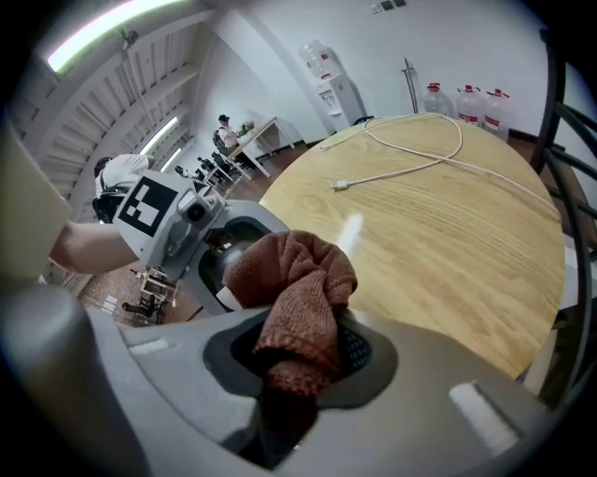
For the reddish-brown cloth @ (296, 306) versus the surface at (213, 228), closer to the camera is the reddish-brown cloth @ (296, 306).
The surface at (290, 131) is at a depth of 85.9 inches.
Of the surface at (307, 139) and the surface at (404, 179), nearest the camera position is the surface at (404, 179).
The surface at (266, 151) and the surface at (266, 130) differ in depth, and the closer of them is the surface at (266, 130).
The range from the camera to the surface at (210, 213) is 5.2 inches.
